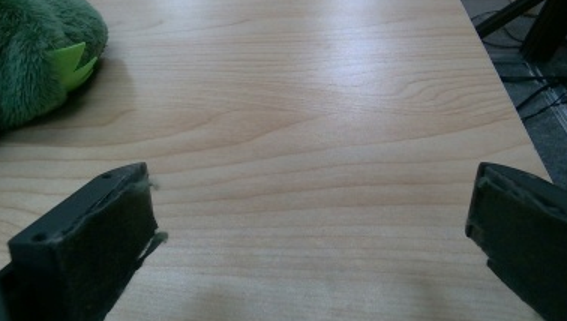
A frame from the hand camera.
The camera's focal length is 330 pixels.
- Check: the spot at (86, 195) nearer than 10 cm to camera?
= yes
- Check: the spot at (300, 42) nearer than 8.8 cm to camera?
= no
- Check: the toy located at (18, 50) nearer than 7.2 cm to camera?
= no
